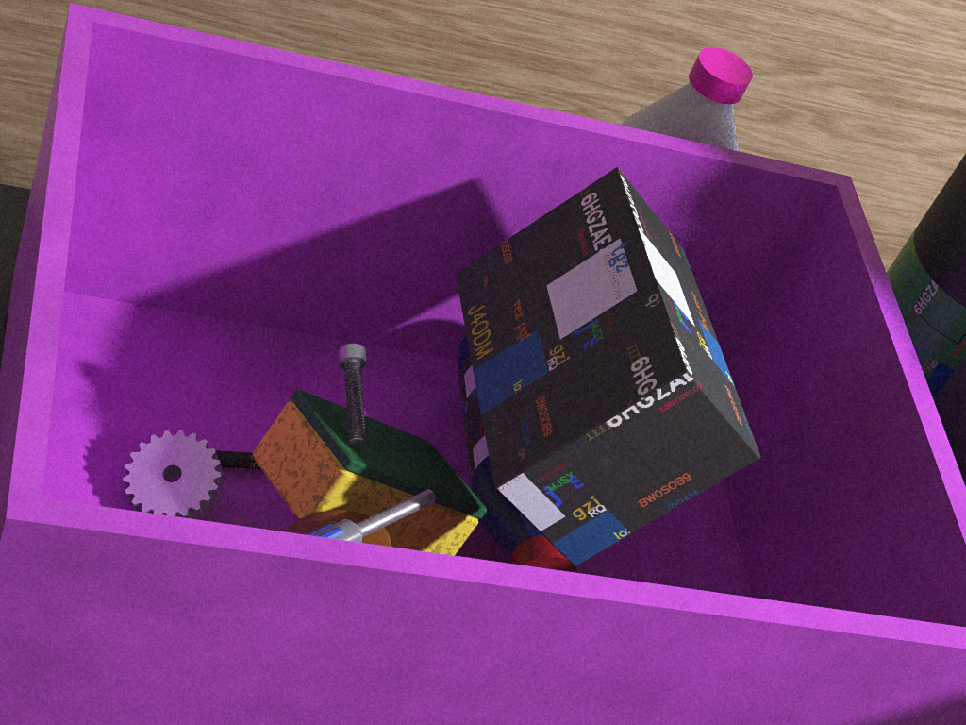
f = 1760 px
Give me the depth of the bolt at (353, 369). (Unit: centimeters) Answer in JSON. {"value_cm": 79.6}
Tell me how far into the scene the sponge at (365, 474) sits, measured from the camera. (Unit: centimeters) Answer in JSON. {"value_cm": 77.5}
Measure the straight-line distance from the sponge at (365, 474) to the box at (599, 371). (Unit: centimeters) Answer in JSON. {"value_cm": 11.4}
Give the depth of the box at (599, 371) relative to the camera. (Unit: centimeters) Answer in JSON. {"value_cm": 74.6}
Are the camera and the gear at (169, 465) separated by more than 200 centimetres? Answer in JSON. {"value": false}
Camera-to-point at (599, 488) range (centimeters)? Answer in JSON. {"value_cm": 74.6}
